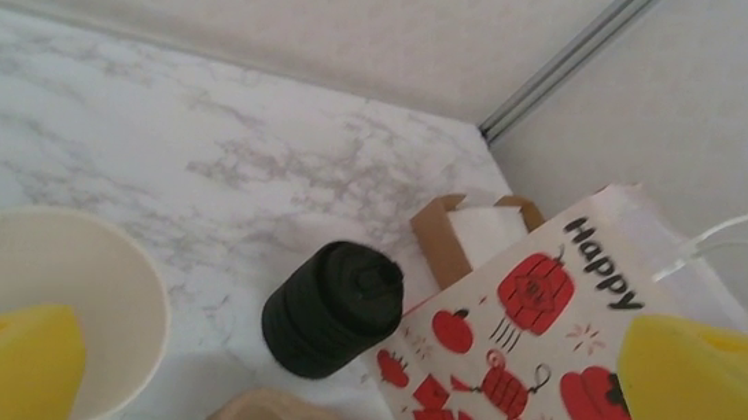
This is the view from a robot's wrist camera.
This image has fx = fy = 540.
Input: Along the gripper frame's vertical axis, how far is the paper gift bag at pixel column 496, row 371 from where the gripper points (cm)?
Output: Down: 26 cm.
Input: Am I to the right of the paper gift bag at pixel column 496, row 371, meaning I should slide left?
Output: No.
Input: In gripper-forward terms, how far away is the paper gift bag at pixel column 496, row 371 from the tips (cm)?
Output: About 21 cm.
